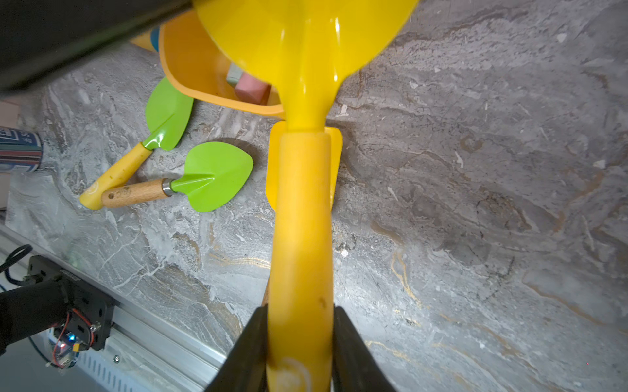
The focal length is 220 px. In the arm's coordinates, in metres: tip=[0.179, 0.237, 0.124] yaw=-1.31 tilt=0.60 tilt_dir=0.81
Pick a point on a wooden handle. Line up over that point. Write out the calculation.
Wooden handle: at (127, 195)
Going straight down, the gripper lands at: (302, 318)
Gap right in the picture ≈ -0.246 m
Gap up in the picture ≈ 0.053 m
Picture right, in the arm's axes = (cos(yaw), sin(yaw)) = (cos(-1.31), sin(-1.31)) = (0.258, -0.966)
Picture up, in the arm's axes = (-sin(yaw), cos(yaw)) = (0.966, 0.258)
Move = gap right × picture right + gap up × picture up = -0.246 × (0.258, -0.966) + 0.053 × (0.966, 0.258) = (-0.012, 0.251) m
New position = tip + move = (0.179, 0.237) + (-0.012, 0.251) = (0.167, 0.488) m
Length of the move = √((-0.012)² + 0.251²) = 0.251 m
Already lined up (within 0.02 m)? 0.251 ≥ 0.02, so no
